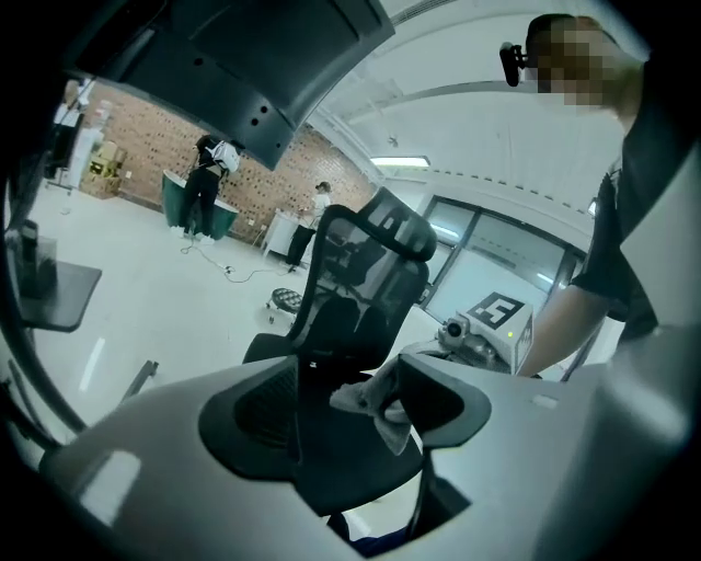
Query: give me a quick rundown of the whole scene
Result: It's a fisheye view of a bright indoor room with a pale floor, a brick wall and large glass panels. A black mesh office chair is in the middle, with a person in a dark top close by on the right. More people are in the background near the brick wall, and parts of the gripper show at the bottom.
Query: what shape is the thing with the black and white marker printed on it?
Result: a box, roughly a cube
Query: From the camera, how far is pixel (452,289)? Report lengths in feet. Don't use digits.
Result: Eight feet.
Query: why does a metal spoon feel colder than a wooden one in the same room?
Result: Metal conducts heat away from your hand faster than wood does.
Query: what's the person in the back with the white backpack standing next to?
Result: a dark green tub-like container
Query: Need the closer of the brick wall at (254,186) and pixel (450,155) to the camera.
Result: Pixel (450,155).
